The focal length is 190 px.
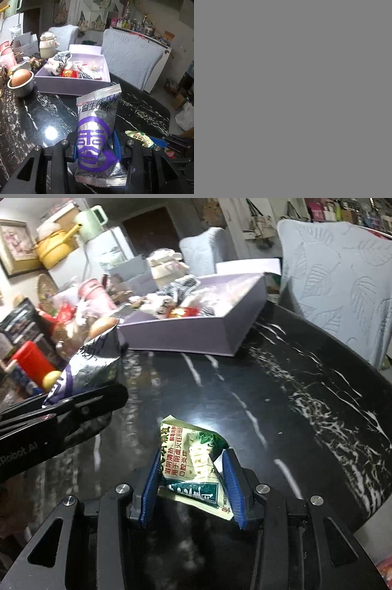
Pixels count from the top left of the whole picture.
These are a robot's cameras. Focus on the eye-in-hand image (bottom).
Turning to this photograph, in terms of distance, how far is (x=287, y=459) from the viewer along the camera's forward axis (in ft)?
0.431

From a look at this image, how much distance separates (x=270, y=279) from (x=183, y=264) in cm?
187.3

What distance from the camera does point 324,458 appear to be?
119mm

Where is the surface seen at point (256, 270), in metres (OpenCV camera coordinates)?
(0.188, -0.389, 0.467)

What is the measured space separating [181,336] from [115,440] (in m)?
0.165

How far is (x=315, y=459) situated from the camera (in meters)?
0.122

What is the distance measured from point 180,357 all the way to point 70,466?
0.225m

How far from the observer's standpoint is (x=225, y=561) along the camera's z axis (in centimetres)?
9.1

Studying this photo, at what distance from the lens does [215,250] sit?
482 mm

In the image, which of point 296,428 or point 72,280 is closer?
point 296,428

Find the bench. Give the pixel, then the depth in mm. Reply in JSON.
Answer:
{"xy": [302, 409], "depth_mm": 156}

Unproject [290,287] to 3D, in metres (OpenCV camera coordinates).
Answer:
(0.300, -0.345, 0.466)

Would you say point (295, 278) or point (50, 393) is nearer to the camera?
point (50, 393)

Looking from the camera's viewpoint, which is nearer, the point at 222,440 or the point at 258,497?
the point at 258,497

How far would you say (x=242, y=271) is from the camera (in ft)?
1.618

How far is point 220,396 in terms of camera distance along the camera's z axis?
0.653 feet

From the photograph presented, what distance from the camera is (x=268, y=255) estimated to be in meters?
1.557

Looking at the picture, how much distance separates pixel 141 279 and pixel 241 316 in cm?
58.8
